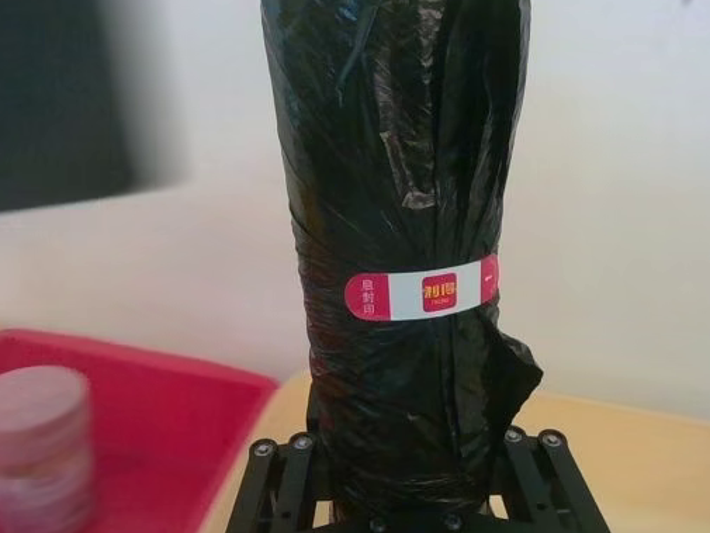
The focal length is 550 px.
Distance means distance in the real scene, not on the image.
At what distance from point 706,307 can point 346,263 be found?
0.347 m

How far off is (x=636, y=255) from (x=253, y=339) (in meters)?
0.282

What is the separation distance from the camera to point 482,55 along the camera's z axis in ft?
0.313

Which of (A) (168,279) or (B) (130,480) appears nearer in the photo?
(B) (130,480)

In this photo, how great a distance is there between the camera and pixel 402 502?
128 mm

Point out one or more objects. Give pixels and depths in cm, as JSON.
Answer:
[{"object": "red-and-white sticker", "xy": [422, 289], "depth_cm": 10.8}]

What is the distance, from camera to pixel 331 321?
4.63 inches

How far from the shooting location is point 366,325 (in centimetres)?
11.3

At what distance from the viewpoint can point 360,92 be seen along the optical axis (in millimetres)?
95

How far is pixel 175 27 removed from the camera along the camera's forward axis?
35.5 centimetres

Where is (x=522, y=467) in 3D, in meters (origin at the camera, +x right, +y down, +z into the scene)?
(0.042, 0.051, 0.135)

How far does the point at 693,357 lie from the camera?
1.226 ft

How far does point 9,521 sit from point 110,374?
89mm

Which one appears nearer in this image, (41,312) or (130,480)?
(130,480)

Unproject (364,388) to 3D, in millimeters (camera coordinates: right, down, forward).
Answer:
(2, 27, 121)

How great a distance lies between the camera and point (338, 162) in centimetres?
10.1

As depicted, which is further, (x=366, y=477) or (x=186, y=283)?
(x=186, y=283)

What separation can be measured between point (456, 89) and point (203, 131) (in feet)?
1.026
